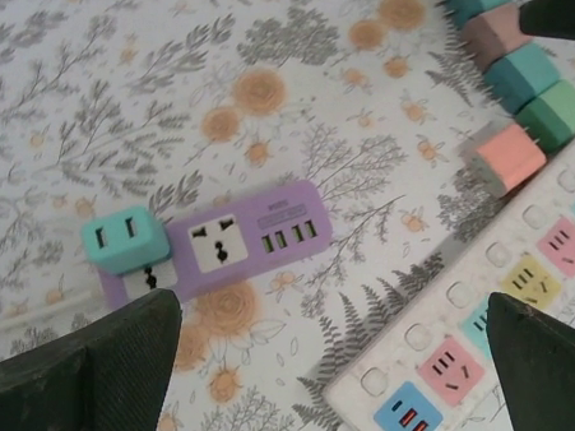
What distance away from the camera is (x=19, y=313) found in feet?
1.186

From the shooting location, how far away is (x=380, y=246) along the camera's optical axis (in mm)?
376

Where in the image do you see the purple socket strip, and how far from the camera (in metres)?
[258, 236], 0.347 metres

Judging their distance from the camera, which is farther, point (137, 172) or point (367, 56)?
point (367, 56)

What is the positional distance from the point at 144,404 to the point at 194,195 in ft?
0.893

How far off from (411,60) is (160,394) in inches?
14.44

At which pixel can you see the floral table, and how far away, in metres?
[77, 46], 0.423 metres

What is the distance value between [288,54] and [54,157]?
0.663 feet

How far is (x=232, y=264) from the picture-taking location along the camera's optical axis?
1.118 feet

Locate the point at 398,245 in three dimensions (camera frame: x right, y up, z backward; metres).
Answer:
(0.085, -0.023, -0.376)

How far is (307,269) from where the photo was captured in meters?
0.371

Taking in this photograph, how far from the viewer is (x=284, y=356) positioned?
1.156 ft

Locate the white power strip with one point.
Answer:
[480, 313]

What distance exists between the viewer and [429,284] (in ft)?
1.136

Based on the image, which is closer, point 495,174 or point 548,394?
point 548,394

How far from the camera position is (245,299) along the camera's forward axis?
0.364 meters

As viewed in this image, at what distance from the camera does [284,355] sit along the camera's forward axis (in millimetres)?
353

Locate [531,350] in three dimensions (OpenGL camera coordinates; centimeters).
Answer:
(5.5, -3.1, -10.8)

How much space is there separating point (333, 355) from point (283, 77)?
8.89 inches

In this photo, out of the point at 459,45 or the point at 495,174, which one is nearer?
the point at 495,174
